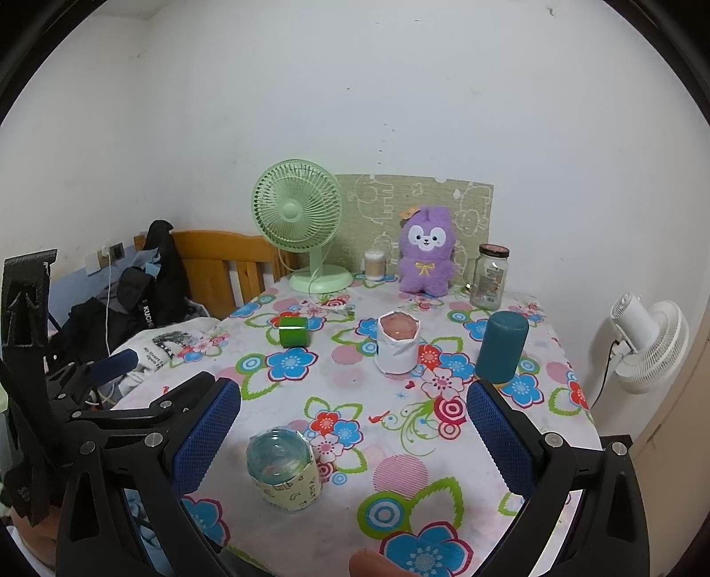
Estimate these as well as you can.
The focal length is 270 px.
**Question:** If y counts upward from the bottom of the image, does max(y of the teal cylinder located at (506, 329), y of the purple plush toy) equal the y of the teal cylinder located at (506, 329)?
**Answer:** no

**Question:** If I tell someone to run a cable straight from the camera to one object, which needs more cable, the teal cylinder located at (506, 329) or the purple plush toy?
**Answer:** the purple plush toy

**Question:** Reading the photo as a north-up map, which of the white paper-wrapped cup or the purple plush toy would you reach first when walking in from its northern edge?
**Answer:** the purple plush toy

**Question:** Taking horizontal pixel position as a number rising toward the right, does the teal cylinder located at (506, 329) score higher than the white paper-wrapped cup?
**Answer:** yes

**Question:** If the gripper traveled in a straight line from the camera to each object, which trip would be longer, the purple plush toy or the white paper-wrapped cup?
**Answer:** the purple plush toy

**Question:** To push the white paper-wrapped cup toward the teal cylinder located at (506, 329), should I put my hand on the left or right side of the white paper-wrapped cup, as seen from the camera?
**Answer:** left

